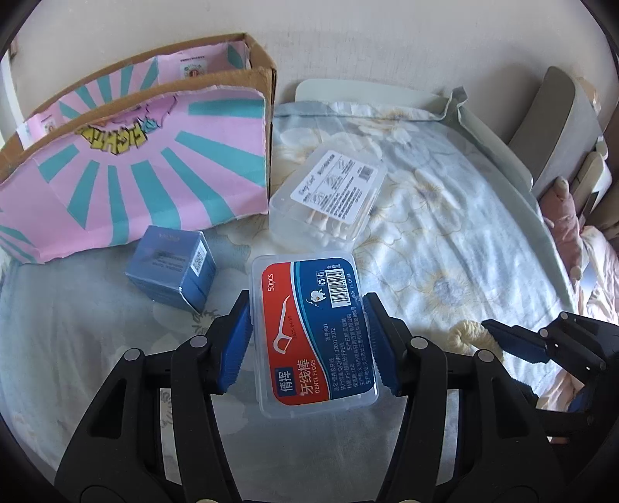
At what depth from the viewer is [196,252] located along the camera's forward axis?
4.58 inches

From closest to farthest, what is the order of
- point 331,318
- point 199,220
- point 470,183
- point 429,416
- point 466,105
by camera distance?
point 429,416 < point 331,318 < point 199,220 < point 470,183 < point 466,105

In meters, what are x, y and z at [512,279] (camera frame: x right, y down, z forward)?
(0.196, 0.033, 0.165)

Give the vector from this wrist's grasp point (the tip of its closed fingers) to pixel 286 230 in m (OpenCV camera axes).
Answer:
(-0.015, -0.046, 0.039)

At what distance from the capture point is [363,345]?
3.76 inches

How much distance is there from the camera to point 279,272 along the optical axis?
114mm

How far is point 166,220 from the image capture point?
0.146 meters

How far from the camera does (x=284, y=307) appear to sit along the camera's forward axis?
105mm

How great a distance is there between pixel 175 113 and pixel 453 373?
0.555ft

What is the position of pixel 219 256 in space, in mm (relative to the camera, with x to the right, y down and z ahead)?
(-60, 8, 155)

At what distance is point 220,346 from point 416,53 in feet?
1.318

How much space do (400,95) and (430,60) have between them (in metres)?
0.083

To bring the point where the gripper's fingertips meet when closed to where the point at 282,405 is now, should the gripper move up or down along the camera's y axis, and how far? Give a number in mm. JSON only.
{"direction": "down", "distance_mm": 33}

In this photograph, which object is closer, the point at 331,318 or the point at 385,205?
the point at 331,318

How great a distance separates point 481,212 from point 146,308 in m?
0.317

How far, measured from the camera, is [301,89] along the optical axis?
27.0cm

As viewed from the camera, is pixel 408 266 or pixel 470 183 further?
pixel 470 183

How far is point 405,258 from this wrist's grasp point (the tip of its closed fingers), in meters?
0.085

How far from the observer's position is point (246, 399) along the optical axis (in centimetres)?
11.1

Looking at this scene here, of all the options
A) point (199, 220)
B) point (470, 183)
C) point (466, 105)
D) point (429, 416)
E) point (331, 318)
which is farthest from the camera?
point (466, 105)

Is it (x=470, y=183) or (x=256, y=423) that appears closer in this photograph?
(x=256, y=423)

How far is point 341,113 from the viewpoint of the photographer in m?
0.276

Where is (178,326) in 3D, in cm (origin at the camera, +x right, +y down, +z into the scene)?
(-8.1, 5.1, 12.8)

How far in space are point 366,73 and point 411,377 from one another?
1.137 feet

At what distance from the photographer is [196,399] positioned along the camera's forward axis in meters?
0.051

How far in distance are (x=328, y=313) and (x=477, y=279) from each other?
147mm

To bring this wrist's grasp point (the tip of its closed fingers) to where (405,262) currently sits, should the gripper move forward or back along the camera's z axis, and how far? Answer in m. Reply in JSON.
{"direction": "forward", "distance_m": 0.036}
